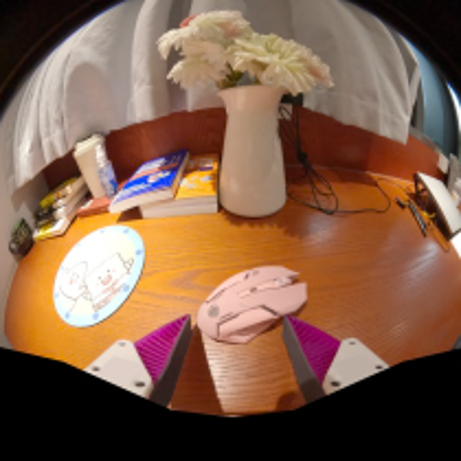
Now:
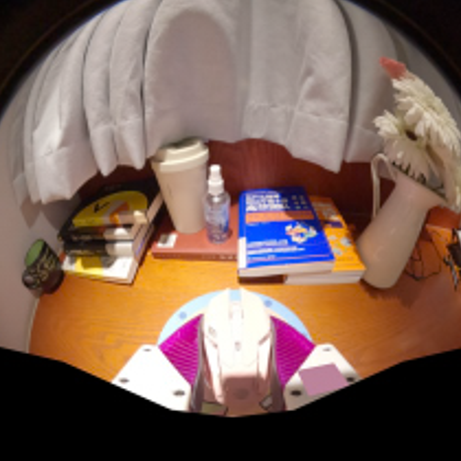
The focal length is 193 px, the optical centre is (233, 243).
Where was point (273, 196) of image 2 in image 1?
[159, 160]
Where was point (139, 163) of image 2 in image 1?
[61, 154]
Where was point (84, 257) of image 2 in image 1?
[44, 226]
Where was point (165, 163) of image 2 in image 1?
[76, 151]
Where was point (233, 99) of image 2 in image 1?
[114, 102]
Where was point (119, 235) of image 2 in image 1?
[59, 204]
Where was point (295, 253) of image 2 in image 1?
[144, 189]
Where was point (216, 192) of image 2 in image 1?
[101, 160]
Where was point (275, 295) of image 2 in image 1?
[135, 226]
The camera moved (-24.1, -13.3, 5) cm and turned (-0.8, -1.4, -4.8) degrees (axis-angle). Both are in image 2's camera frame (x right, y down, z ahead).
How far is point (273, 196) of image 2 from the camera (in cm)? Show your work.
In image 1: (159, 160)
Lens distortion: too large to triangulate
Depth by eye ≈ 38.3 cm
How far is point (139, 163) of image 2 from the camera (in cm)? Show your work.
In image 1: (61, 154)
Lens distortion: too large to triangulate
Depth by eye ≈ 20.4 cm
